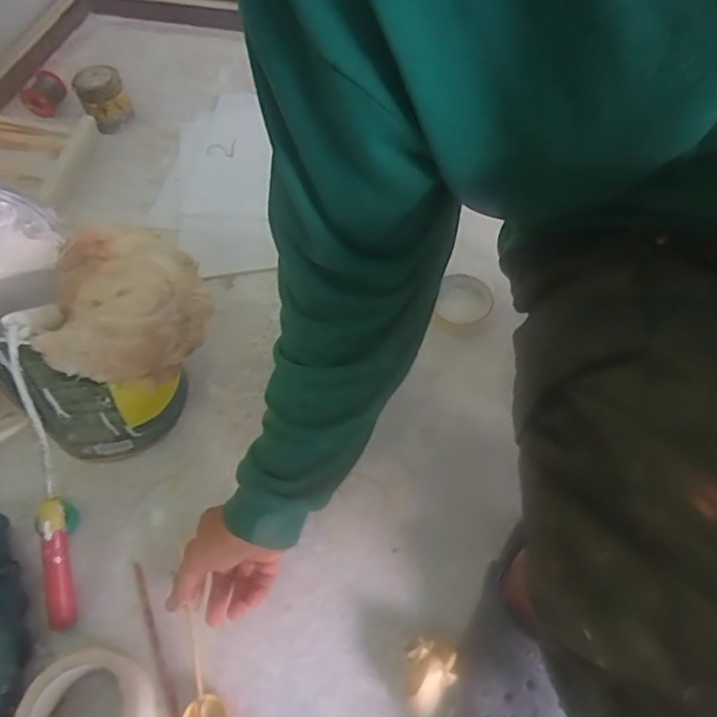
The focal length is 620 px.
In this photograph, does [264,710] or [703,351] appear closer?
[703,351]

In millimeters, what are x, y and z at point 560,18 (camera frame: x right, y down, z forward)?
(77, -129, 223)

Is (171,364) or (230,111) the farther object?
(230,111)

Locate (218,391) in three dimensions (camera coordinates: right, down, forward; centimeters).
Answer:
(-16.8, 3.6, 76.6)

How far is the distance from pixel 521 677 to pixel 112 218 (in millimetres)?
792

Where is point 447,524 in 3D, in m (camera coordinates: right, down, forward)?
(0.095, 0.171, 0.667)

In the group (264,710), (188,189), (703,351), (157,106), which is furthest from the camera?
(157,106)

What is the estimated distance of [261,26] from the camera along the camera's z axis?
26.6cm

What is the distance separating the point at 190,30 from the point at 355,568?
1.02 meters

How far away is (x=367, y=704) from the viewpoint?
1.931 feet

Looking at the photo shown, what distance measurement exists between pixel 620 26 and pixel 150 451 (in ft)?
2.14

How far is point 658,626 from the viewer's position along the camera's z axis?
0.23m

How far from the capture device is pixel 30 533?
2.243ft

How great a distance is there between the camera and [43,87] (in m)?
1.03

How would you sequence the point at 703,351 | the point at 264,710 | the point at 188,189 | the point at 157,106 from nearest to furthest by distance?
the point at 703,351
the point at 264,710
the point at 188,189
the point at 157,106

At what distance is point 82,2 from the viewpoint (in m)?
1.18

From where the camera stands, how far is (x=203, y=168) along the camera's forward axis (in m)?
0.95

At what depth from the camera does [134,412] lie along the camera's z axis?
2.193 feet

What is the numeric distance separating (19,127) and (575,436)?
40.88 inches

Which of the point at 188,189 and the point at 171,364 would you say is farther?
the point at 188,189

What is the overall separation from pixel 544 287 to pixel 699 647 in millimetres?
210

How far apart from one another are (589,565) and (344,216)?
0.22 metres

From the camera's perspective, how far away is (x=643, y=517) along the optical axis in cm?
25.2
